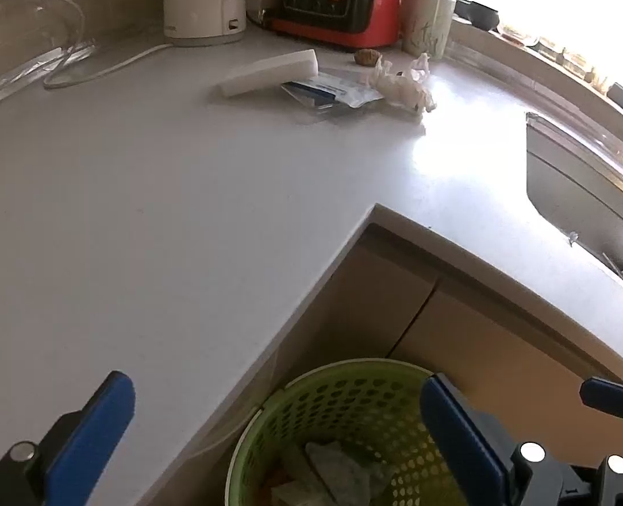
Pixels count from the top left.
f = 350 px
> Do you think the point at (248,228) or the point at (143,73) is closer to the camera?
The point at (248,228)
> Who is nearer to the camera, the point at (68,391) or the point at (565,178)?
The point at (68,391)
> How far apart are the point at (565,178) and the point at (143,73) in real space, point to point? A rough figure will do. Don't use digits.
Seven hundred twenty-eight millimetres
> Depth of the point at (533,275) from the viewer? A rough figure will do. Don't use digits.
Two hundred twenty-seven millimetres
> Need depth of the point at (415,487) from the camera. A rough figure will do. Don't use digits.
Three hundred eighty-six millimetres
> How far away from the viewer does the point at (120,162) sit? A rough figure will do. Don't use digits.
Two hundred fifty-two millimetres
